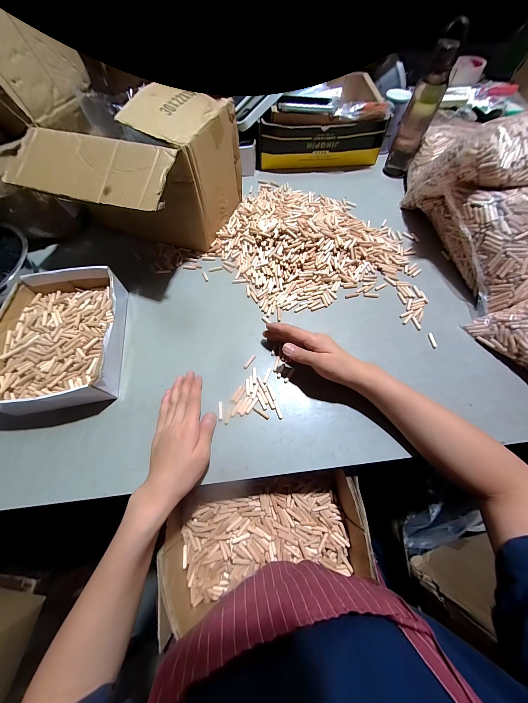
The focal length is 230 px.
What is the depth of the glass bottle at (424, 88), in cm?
53.5
